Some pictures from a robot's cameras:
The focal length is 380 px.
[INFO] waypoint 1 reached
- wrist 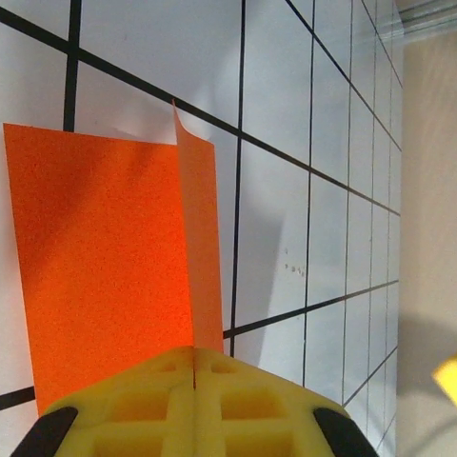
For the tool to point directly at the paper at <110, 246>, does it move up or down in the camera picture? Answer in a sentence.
To be aimed dead at the paper at <110, 246>, I should move in my camera view up.
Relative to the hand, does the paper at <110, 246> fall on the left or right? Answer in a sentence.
For alignment with the paper at <110, 246>, the direction of travel is left.
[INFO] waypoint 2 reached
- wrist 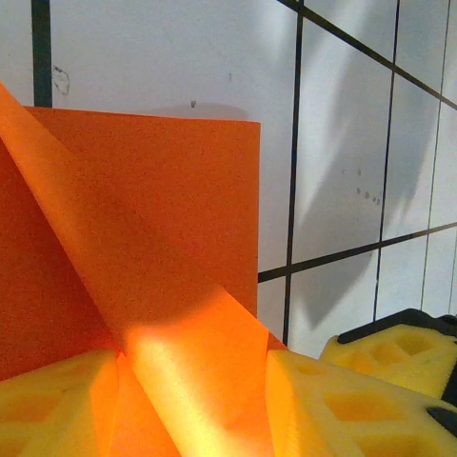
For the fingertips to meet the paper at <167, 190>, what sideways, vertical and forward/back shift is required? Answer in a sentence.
Getting the fingertips onto the paper at <167, 190> requires moving 6 mm to the left, 36 mm up and 28 mm forward.
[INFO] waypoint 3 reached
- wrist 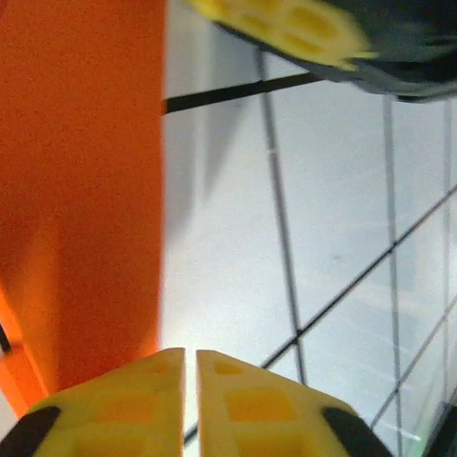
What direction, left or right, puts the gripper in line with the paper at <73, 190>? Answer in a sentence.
Relative to the gripper, the paper at <73, 190> is on the left.
